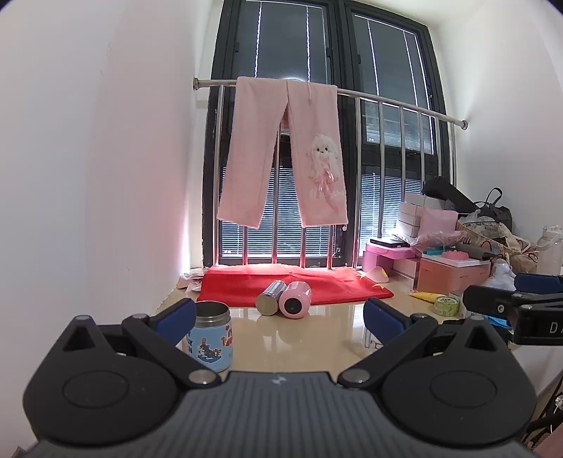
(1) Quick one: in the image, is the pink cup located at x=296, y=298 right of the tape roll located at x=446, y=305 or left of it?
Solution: left
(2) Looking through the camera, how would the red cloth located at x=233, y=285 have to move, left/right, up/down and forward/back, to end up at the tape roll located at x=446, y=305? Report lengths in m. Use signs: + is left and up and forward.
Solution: [-0.632, -0.033, -0.239]
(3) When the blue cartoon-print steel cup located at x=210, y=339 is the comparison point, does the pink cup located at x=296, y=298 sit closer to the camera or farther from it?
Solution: farther
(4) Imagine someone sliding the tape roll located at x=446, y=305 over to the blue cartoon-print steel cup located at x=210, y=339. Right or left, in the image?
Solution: left
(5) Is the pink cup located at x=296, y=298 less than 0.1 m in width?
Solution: yes
